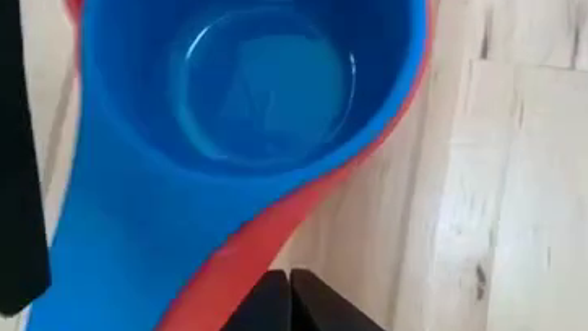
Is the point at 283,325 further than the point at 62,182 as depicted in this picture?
No

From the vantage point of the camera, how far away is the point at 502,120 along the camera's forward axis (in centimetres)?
16.8

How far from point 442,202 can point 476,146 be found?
2.0 centimetres

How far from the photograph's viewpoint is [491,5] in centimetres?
17.5

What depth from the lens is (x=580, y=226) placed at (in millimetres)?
162

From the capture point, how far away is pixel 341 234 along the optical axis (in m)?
0.163

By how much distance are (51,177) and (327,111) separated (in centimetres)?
9.4

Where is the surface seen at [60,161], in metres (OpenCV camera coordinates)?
(-0.079, -0.002, 0.171)

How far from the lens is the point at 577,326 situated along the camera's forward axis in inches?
6.17

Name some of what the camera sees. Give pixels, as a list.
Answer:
- blue measuring cup [260, 55]

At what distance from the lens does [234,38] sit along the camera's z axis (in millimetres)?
166

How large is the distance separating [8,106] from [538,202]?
0.146 meters

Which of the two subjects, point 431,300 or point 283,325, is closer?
point 283,325

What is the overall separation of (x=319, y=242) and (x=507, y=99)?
0.072 metres

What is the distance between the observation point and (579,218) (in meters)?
0.162

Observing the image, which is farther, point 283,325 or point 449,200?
point 449,200

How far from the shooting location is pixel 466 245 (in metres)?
0.162

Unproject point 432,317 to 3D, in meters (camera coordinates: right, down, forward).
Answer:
(0.041, 0.045, 0.158)
